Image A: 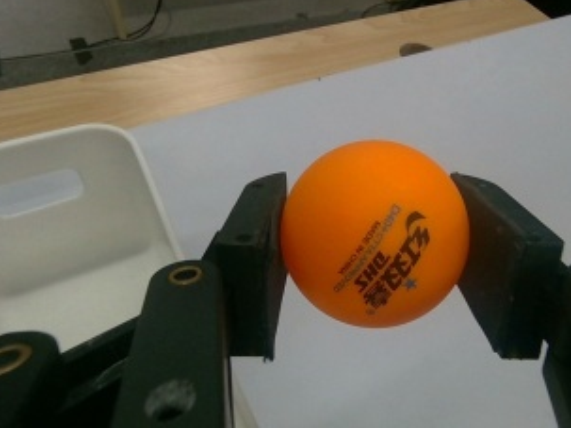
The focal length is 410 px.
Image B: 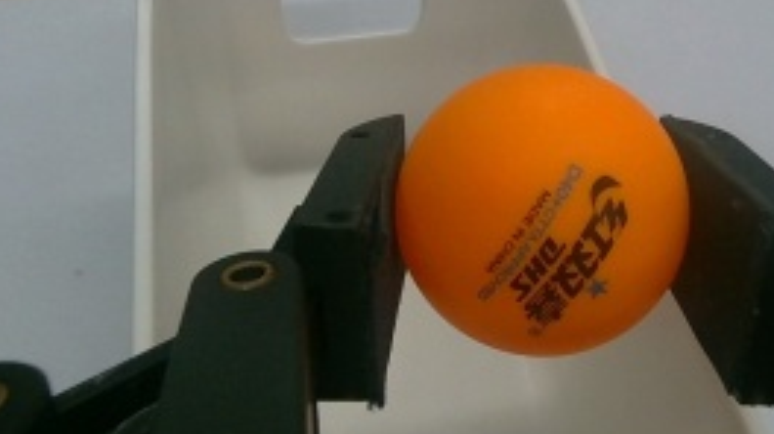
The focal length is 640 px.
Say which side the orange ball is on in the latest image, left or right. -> Right.
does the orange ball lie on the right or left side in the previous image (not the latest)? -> Right.
